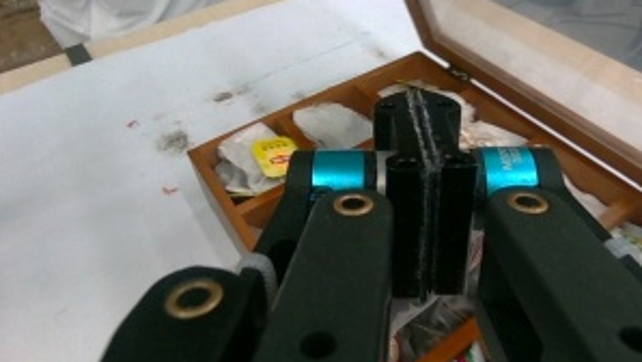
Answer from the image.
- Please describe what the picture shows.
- A black gripper with blue bands is positioned above an open, compartmented wooden box containing small packets, which rests on a white surface.
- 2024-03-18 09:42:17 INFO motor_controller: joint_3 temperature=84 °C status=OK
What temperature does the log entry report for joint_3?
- The log entry reports a temperature of 84 °C for joint_3.
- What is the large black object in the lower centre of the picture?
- A robotic gripper
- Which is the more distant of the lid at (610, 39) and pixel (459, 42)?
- Pixel (459, 42).
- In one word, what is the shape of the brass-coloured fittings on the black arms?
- Round
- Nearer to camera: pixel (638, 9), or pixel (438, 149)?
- Pixel (438, 149).
